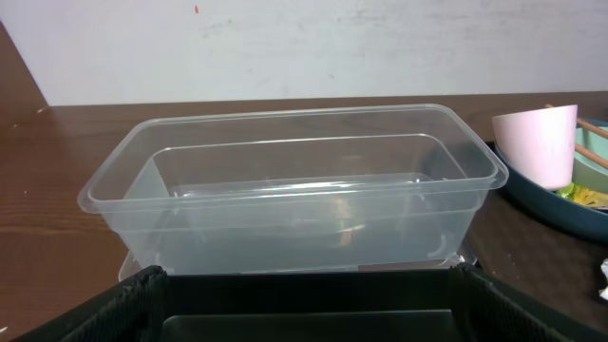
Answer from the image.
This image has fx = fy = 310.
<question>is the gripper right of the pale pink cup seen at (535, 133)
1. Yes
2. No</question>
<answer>2</answer>
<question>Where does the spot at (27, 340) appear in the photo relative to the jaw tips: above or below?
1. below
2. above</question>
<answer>1</answer>
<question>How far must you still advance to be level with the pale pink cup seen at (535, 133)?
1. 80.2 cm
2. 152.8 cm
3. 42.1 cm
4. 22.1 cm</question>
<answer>4</answer>
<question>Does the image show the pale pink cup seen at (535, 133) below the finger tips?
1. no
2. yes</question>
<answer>1</answer>
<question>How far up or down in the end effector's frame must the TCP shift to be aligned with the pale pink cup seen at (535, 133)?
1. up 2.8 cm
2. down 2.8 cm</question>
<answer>2</answer>
